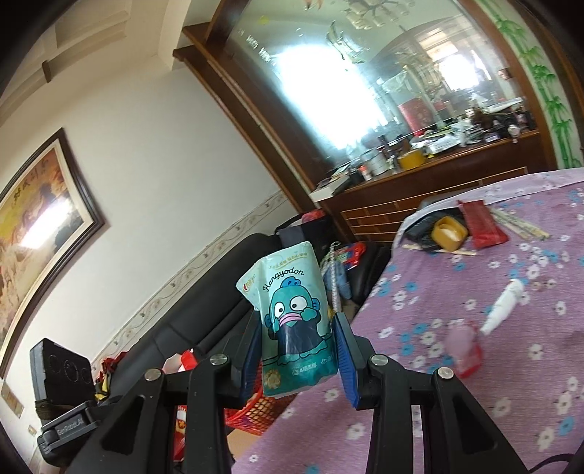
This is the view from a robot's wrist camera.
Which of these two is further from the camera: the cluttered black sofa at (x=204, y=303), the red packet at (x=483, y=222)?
The cluttered black sofa
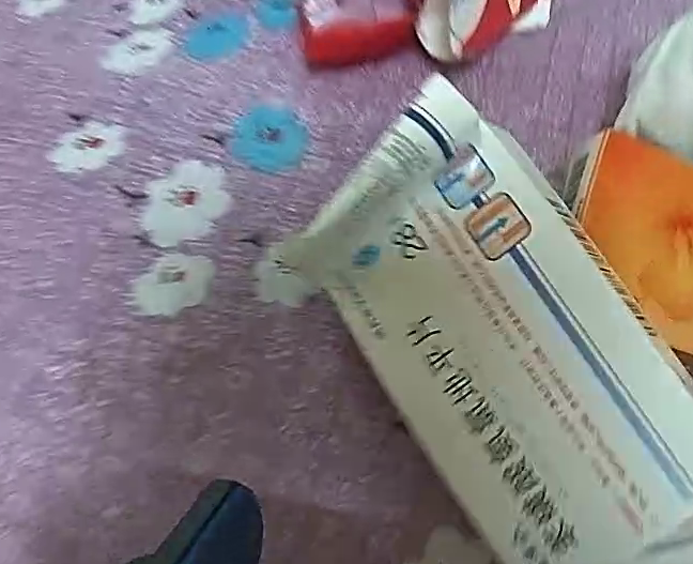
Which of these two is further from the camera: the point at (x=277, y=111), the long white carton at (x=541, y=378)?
The point at (x=277, y=111)
